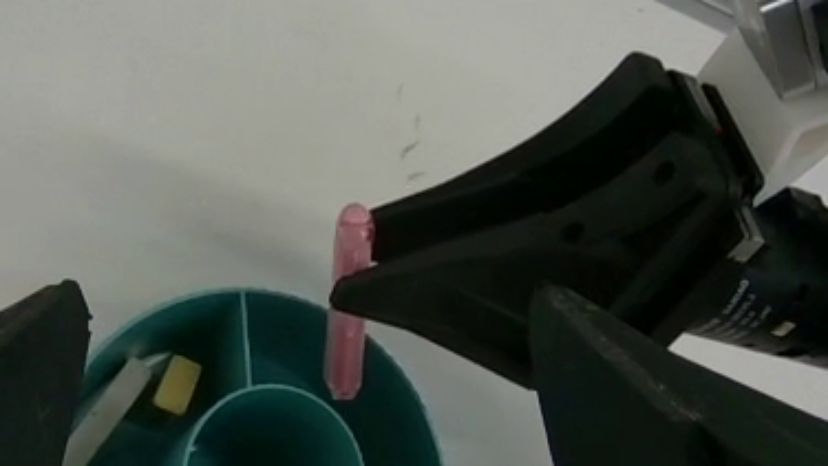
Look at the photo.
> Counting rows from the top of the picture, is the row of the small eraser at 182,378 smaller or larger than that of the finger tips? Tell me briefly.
The row number is larger for the small eraser at 182,378.
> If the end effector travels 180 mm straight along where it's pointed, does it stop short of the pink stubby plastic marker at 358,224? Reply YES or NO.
NO
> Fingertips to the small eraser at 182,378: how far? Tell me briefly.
The small eraser at 182,378 lies roughly 211 mm from the fingertips.
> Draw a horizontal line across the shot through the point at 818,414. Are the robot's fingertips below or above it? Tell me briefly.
In the shot, the robot's fingertips are above the point at 818,414.
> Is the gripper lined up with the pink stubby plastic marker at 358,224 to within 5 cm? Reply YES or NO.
NO
